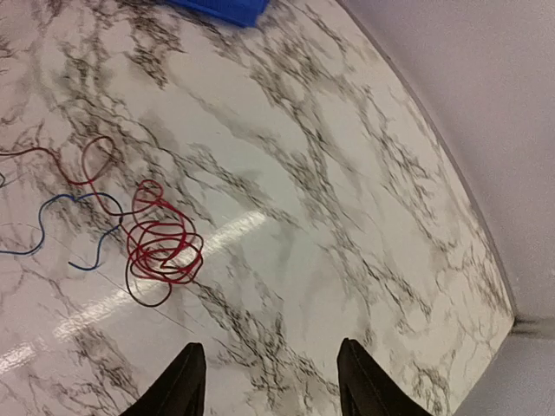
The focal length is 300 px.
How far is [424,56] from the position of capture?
0.363 m

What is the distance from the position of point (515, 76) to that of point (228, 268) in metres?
0.408

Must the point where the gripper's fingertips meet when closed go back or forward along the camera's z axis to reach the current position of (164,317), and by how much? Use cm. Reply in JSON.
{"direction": "forward", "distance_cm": 14.2}

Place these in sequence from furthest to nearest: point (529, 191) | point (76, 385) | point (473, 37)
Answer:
point (529, 191), point (473, 37), point (76, 385)

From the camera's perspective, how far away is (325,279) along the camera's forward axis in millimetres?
288

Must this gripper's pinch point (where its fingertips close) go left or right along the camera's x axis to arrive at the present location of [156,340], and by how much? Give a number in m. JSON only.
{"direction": "left", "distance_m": 0.100}

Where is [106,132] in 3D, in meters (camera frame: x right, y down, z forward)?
(-0.160, -0.072, 0.256)

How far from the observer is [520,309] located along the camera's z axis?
15.23 inches

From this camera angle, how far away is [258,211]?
0.284m

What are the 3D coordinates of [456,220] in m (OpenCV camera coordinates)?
(0.262, 0.021, 0.365)

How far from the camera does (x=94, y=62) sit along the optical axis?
10.46 inches

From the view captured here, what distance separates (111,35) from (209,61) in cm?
12.7

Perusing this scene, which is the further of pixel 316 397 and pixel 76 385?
pixel 316 397

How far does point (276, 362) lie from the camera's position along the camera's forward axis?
0.255 m

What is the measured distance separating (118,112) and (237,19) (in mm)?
171

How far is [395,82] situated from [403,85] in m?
0.016

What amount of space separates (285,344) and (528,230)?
0.398 metres

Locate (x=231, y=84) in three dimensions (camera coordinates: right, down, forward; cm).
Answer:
(-4.2, -13.3, 30.7)

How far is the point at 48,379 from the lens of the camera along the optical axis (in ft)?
0.615

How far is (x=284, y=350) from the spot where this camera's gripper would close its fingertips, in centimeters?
18.6

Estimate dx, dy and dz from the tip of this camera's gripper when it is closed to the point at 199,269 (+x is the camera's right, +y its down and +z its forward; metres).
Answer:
(-0.064, 0.005, 0.161)

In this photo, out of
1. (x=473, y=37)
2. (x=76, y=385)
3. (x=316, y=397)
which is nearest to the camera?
(x=76, y=385)

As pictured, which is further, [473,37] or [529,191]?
[529,191]

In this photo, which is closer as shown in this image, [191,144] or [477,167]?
[191,144]

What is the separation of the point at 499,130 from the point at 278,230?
0.335m

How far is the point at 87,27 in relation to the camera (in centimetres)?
27.2

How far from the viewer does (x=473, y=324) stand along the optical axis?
0.338m
